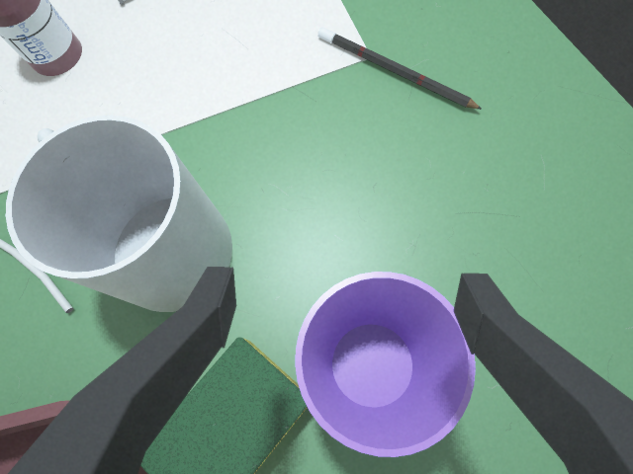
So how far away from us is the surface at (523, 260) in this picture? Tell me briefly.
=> Seen from the camera, the surface at (523, 260) lies at a depth of 30.2 centimeters.
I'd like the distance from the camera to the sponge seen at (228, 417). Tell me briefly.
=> The sponge seen at (228, 417) lies at roughly 25.5 centimeters from the camera.
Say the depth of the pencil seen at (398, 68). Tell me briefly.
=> The pencil seen at (398, 68) sits 34.5 centimeters from the camera.
